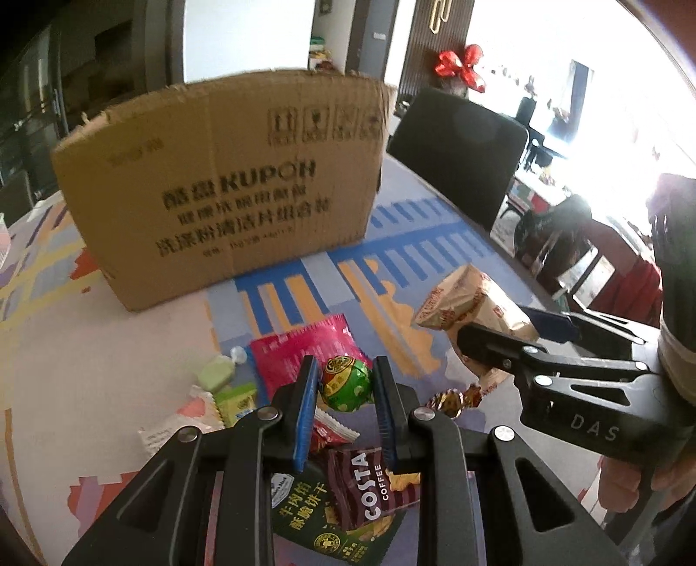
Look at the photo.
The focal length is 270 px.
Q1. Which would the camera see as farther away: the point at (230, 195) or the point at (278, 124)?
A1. point at (230, 195)

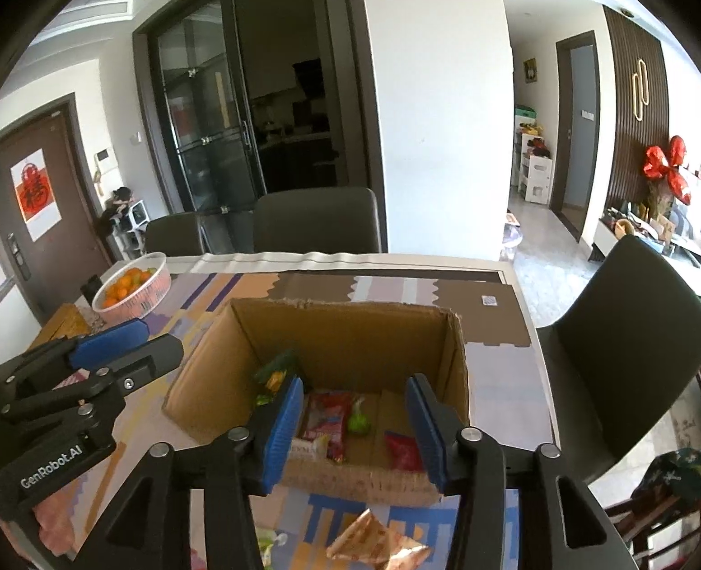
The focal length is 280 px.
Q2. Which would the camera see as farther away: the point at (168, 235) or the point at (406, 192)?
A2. point at (406, 192)

